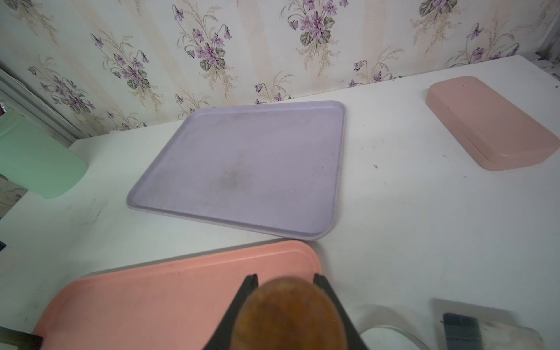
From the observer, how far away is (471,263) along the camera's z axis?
199 millimetres

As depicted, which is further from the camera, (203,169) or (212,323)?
(203,169)

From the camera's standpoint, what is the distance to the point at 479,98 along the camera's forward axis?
288mm

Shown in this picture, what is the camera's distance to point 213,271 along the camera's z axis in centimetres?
25.6

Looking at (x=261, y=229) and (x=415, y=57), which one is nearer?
(x=261, y=229)

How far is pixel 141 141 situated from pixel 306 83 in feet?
1.439

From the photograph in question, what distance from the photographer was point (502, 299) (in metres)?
0.178

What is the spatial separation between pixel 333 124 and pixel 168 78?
415mm

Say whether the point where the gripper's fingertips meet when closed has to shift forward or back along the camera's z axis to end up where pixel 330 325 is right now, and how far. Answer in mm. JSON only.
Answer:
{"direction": "back", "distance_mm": 36}

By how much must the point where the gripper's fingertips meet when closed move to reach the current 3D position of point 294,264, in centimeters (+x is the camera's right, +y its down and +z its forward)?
(1.4, 5.1, 14.2)

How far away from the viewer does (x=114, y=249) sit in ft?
1.042

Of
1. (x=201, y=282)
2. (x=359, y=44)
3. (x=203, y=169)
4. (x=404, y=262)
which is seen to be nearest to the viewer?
(x=404, y=262)

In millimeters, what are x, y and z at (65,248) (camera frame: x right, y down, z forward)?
(-381, 123, 345)

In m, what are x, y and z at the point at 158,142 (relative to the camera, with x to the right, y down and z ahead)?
(-0.302, -0.071, 0.480)

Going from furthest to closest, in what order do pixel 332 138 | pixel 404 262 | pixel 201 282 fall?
pixel 332 138 → pixel 201 282 → pixel 404 262

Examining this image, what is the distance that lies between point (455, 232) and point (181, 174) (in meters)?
0.427

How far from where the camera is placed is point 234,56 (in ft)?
1.430

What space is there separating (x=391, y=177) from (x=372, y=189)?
0.034 meters

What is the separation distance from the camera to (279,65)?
0.443 metres

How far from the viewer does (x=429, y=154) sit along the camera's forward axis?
28.6cm

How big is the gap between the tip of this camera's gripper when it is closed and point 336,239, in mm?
166

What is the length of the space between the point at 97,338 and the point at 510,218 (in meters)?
0.499

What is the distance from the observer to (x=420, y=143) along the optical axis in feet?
0.991

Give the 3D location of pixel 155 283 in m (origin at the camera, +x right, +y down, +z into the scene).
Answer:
(-0.171, 0.138, 0.265)

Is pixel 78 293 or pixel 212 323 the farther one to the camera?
pixel 78 293

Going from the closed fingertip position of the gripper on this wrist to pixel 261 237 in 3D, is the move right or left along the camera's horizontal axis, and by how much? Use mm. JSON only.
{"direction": "left", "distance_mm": 28}

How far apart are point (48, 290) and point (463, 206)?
23.39 inches
